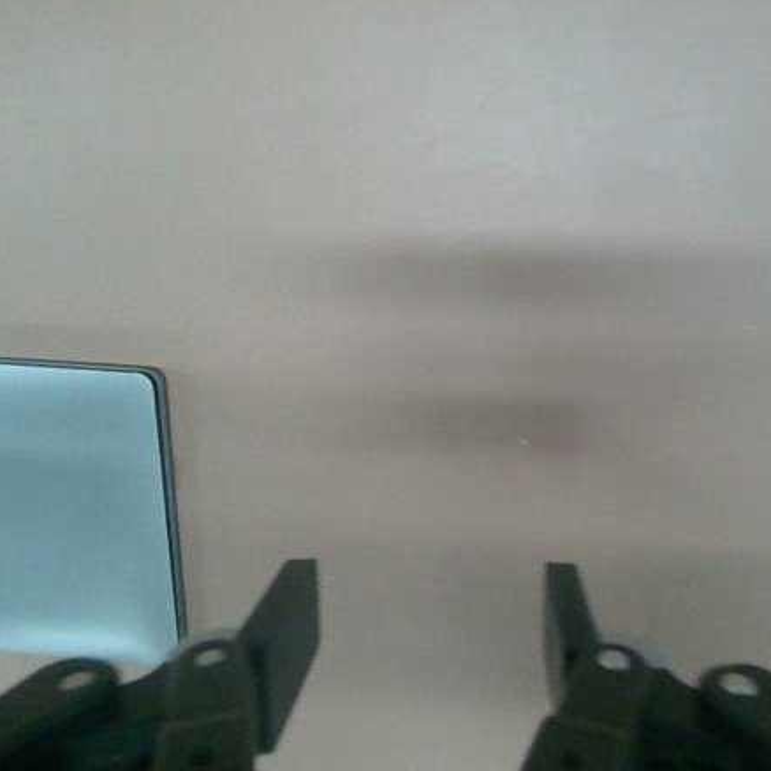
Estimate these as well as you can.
Q1. Depth estimate for the laptop at (36, 506), please.
(A) 8 inches
(B) 18 inches
(C) 4 inches
A1. B

Q2. Is the laptop at (36, 506) located on the left relative to the gripper in this image?
(A) No
(B) Yes
A2. B

